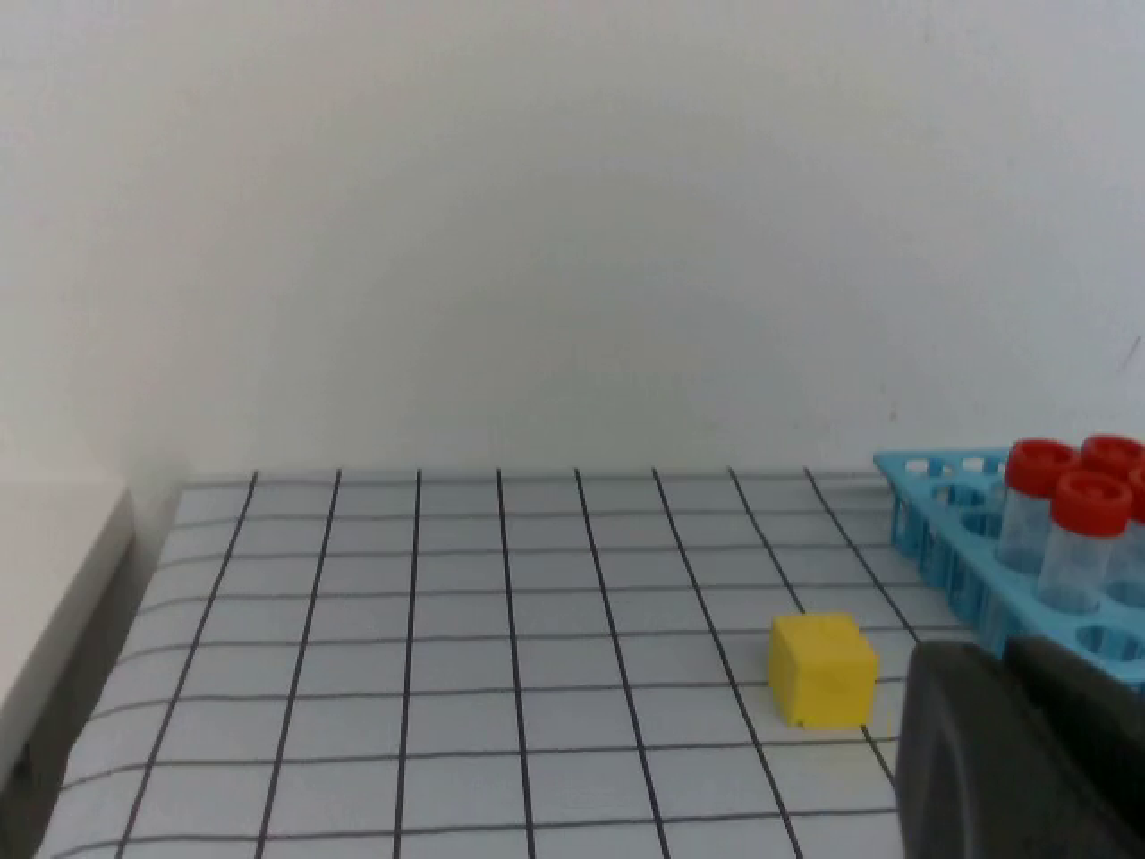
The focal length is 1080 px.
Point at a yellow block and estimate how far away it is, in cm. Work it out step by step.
Pixel: (820, 661)
Endpoints: (822, 614), (822, 727)
Size in the image = 727 - 614 = 113 px
True size ≈ 5.1 cm
Distance = focal length × true size / size in the image = 1080 × 5.1 / 113 = 48.7 cm
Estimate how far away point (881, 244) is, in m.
0.696
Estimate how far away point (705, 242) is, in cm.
68.6
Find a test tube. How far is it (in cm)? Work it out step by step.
Pixel: (1040, 460)
Endpoints: (1005, 563), (1051, 440)
Size in the image = √((1051 - 1005)² + (563 - 440)²) = 131 px
True size ≈ 6.6 cm
Distance = focal length × true size / size in the image = 1080 × 6.6 / 131 = 54.4 cm
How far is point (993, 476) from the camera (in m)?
0.635
